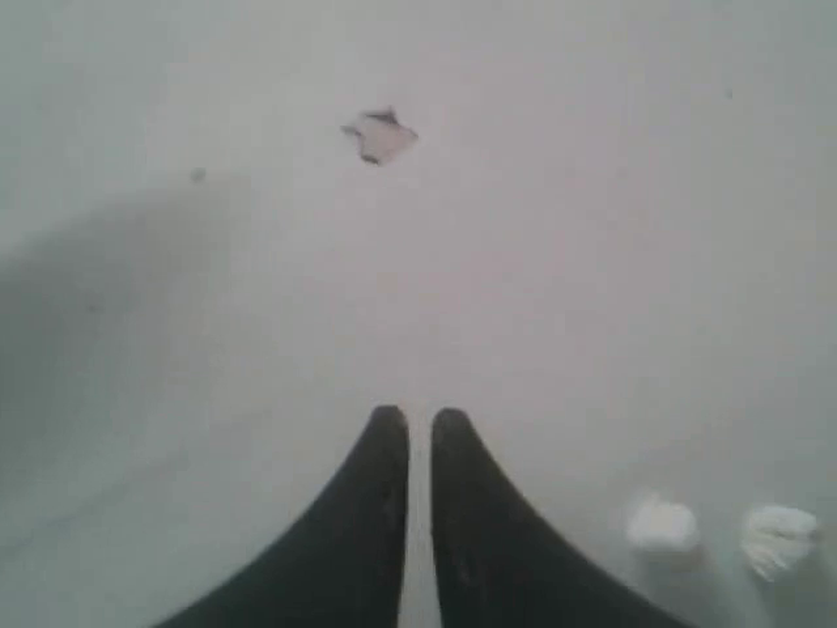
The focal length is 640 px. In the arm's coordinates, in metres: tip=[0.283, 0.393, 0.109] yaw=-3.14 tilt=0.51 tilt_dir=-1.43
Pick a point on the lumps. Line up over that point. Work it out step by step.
Lumps: pixel (663, 527)
Spot straight below the gripper: (432, 423)
Error right in the image ≈ 0.074 m
Error up in the image ≈ -0.031 m
Image right, in the arm's axes = (cos(yaw), sin(yaw)) = (cos(-3.14), sin(-3.14)) = (-1.000, -0.002)
Image up, in the arm's axes = (-sin(yaw), cos(yaw)) = (0.002, -1.000)
Move = error right · image right + error up · image up = 0.074 · (-1.000, -0.002) + (-0.031) · (0.002, -1.000) = (-0.074, 0.031) m
Goal = tip + move = (0.283, 0.393) + (-0.074, 0.031) = (0.209, 0.424) m
Distance to move = √((-0.074)² + 0.031²) = 0.080 m
Lined up before moving (within 0.02 m)? 0.080 ≥ 0.02, so no
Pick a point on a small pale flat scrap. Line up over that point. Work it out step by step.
Small pale flat scrap: pixel (381, 135)
Spot straight below the gripper: (432, 423)
Error right in the image ≈ -0.021 m
Error up in the image ≈ 0.103 m
Image right, in the arm's axes = (cos(yaw), sin(yaw)) = (cos(-3.14), sin(-3.14)) = (-1.000, -0.002)
Image up, in the arm's axes = (-sin(yaw), cos(yaw)) = (0.002, -1.000)
Move = error right · image right + error up · image up = -0.021 · (-1.000, -0.002) + 0.103 · (0.002, -1.000) = (0.021, -0.103) m
Goal = tip + move = (0.283, 0.393) + (0.021, -0.103) = (0.304, 0.290) m
Distance to move = √(0.021² + (-0.103)²) = 0.105 m
Lined up before moving (within 0.02 m)? 0.105 ≥ 0.02, so no
